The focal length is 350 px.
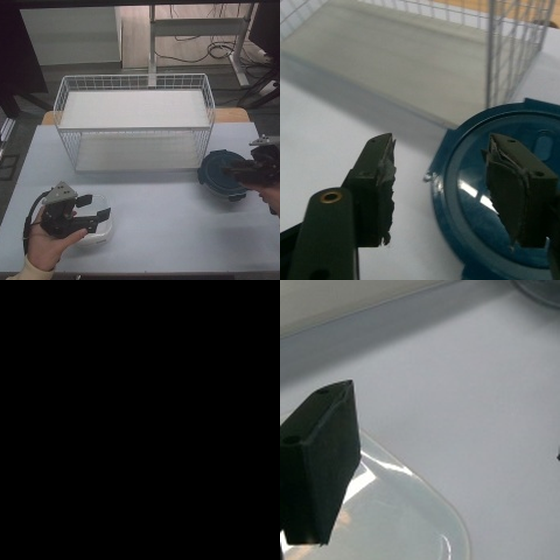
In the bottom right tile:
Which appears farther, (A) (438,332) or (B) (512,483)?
(A) (438,332)

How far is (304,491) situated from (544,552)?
8.19 inches

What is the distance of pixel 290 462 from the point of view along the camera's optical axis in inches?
2.98

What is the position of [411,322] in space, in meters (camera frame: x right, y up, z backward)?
(-0.008, 0.093, -0.332)

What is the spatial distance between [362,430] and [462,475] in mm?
81

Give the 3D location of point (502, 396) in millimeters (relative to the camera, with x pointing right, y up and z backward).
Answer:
(74, 21, -306)

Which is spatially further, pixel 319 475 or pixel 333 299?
pixel 333 299

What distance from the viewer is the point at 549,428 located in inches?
11.70

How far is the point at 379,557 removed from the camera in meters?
0.215

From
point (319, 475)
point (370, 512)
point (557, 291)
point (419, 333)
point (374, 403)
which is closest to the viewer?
point (319, 475)

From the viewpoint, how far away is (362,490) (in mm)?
236

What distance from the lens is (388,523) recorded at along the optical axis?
8.94 inches

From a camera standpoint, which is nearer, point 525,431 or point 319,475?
point 319,475

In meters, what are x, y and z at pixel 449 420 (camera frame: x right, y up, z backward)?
(0.024, -0.001, -0.281)

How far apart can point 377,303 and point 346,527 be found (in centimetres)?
20.8

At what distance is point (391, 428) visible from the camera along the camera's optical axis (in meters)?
0.266

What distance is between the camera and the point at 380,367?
0.972 feet

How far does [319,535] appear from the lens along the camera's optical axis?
8.2 cm

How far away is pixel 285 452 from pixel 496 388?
256 millimetres

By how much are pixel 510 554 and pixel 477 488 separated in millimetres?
50

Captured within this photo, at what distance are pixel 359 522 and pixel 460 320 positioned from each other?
0.221 m

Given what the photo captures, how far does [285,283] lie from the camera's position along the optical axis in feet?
1.009

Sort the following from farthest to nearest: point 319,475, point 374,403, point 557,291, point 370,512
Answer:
point 557,291
point 374,403
point 370,512
point 319,475
